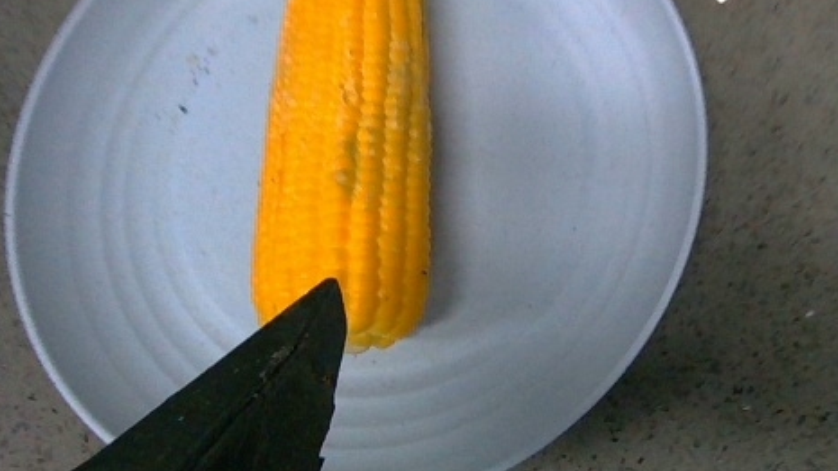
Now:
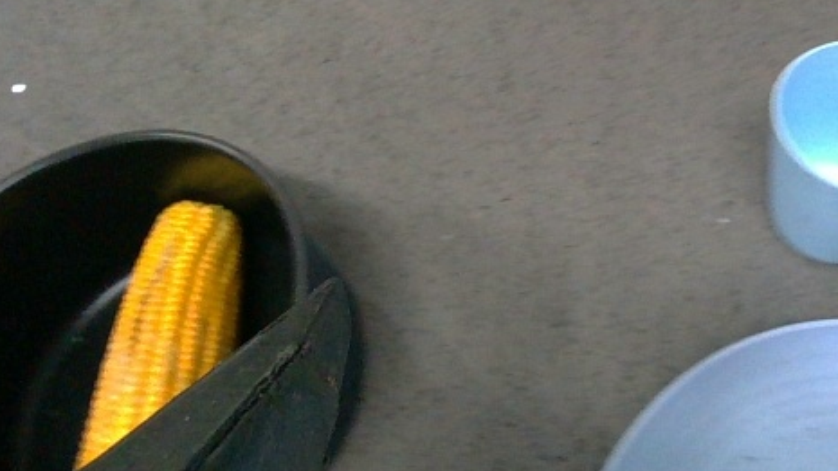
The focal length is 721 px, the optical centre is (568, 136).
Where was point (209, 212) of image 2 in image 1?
out of view
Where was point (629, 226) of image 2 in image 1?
out of view
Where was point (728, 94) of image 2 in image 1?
out of view
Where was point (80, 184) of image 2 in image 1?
out of view
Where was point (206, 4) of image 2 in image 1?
out of view
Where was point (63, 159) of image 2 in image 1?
out of view
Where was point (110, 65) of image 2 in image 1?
out of view
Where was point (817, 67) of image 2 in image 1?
out of view
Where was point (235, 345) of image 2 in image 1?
on the gripper
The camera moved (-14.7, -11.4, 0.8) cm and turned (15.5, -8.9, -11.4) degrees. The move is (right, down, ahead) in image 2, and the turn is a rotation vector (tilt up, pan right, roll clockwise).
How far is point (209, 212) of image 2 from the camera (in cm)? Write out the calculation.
Same point in image 1: out of view, so can't triangulate
Depth ≈ 31.7 cm
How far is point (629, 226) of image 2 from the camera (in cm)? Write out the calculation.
Same point in image 1: out of view, so can't triangulate
Depth ≈ 35.2 cm
